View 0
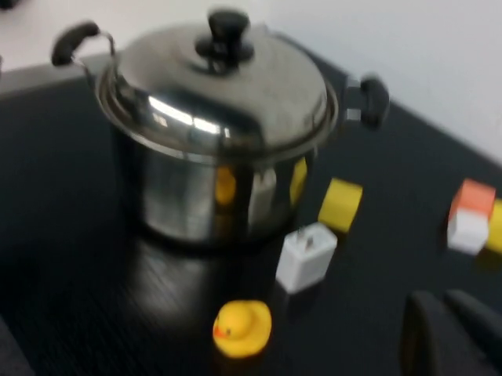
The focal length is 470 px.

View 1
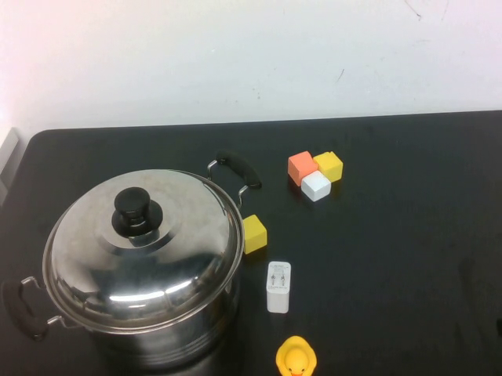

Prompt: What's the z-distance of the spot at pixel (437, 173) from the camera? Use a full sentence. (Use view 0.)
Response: In camera coordinates, the spot at pixel (437, 173) has a depth of 62.7 centimetres.

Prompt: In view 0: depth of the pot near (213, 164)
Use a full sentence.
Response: The distance from the camera to the pot near (213, 164) is 40.2 centimetres.

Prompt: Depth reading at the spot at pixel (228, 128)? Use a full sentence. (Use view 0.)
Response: From the lens, the spot at pixel (228, 128) is about 39.2 centimetres away.

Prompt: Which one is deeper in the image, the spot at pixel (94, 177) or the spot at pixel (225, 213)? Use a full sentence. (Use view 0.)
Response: When the spot at pixel (225, 213) and the spot at pixel (94, 177) are compared by camera distance, the farther is the spot at pixel (94, 177).

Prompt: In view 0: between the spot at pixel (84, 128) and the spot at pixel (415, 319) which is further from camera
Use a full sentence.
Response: Seen from the camera, of the spot at pixel (84, 128) and the spot at pixel (415, 319) the further one is the spot at pixel (84, 128).

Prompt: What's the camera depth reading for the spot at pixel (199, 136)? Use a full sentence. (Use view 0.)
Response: Relative to the camera, the spot at pixel (199, 136) sits at a depth of 39.2 centimetres.

